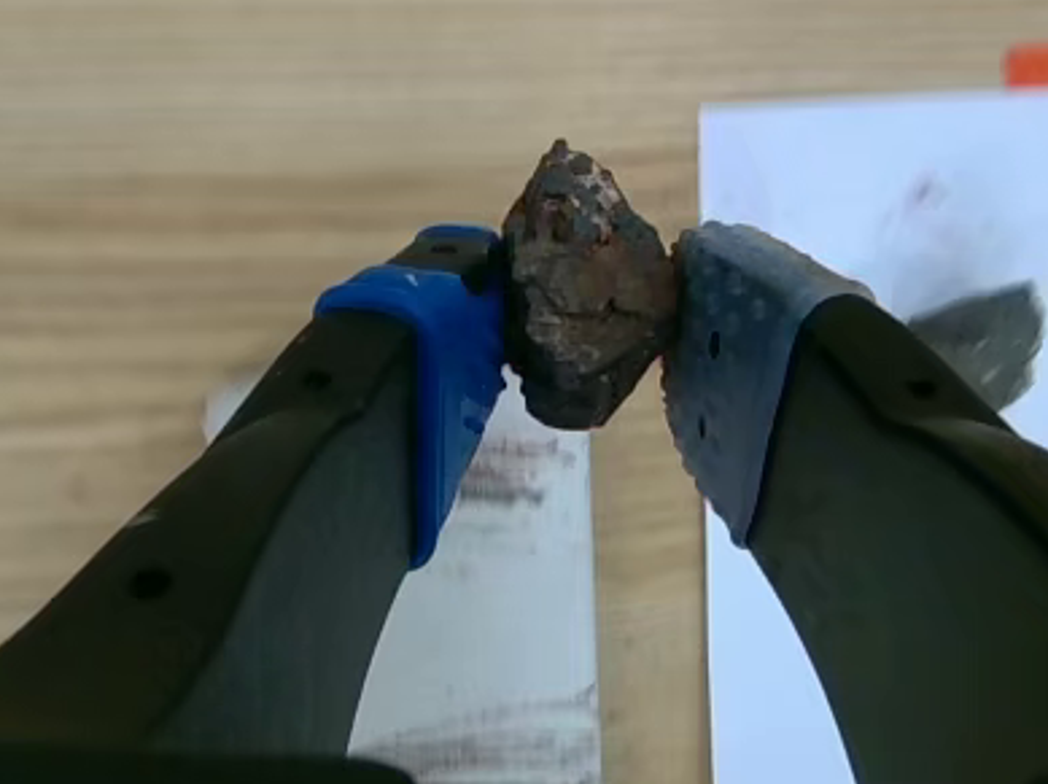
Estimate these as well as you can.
How wide do my fingers need to spread to hold the rough brown mineral at x=594, y=286?
a. 0.9 inches
b. 0.5 inches
-> a
Along its longest axis, how long is the rough brown mineral at x=594, y=286?
a. 0.5 inches
b. 0.9 inches
c. 1.4 inches
-> c
